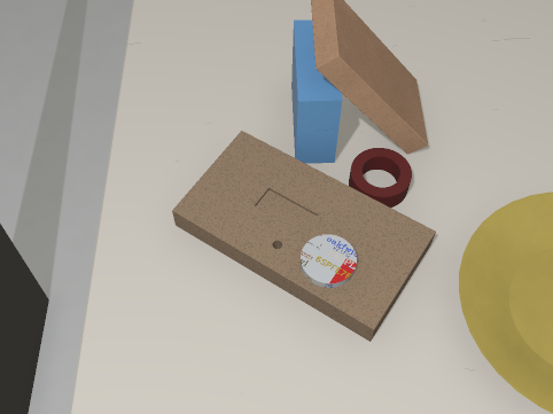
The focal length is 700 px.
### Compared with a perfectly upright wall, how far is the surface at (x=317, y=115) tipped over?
0°

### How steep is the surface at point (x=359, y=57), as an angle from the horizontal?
52°

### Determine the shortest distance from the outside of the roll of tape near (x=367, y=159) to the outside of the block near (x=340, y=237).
0.5 cm

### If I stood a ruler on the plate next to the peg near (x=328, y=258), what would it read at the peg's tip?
0.7 cm

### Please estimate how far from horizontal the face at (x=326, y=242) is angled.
0°

